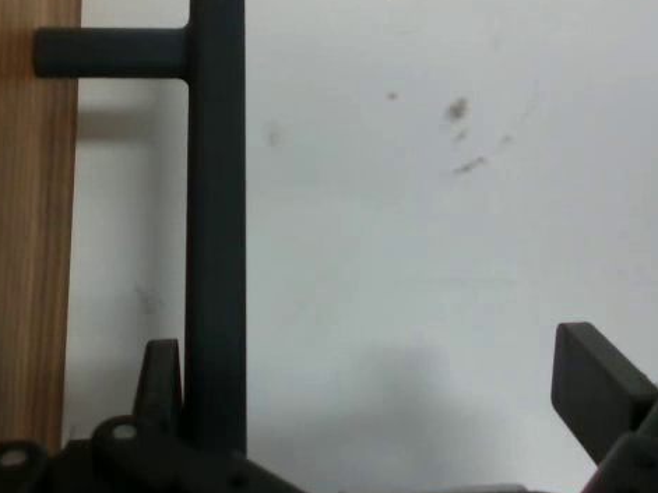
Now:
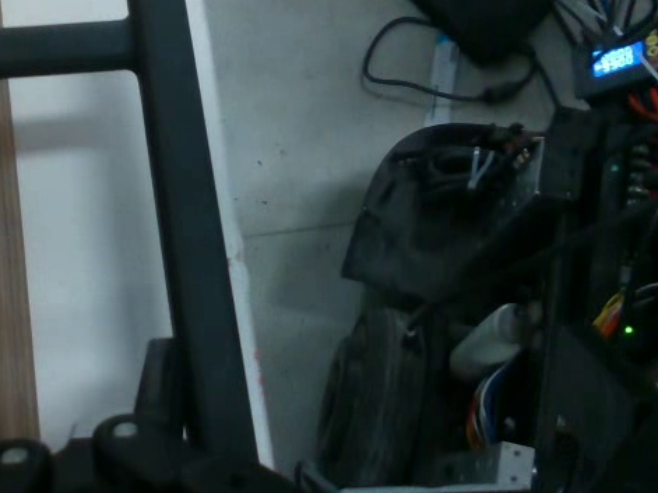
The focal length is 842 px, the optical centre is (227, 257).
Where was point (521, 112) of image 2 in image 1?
out of view
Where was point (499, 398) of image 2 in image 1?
out of view
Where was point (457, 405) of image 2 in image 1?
out of view
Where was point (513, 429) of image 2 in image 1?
out of view
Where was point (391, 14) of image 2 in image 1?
out of view
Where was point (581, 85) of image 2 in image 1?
out of view
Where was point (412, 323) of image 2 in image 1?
out of view
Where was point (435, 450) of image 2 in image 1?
out of view
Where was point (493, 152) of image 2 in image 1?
out of view
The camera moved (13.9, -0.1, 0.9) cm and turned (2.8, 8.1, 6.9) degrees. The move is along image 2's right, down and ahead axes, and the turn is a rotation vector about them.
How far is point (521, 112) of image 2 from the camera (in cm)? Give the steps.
Same point in image 1: out of view, so can't triangulate
Depth by eye: about 97.0 cm
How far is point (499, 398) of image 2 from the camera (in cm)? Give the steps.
Same point in image 1: out of view, so can't triangulate
Depth by eye: about 63.0 cm
